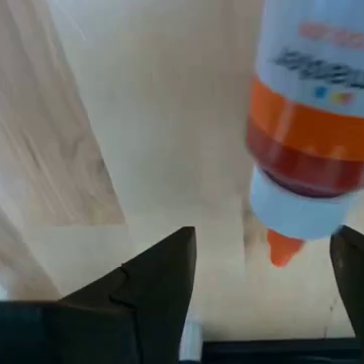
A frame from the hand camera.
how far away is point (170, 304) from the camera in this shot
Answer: About 8.0 centimeters.
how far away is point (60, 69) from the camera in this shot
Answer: About 9.3 centimeters.
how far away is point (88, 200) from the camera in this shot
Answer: About 12.4 centimeters.
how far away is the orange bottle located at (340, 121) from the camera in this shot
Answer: About 5.9 centimeters.
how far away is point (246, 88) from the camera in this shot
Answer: About 8.9 centimeters.
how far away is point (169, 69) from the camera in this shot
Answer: About 8.8 centimeters.
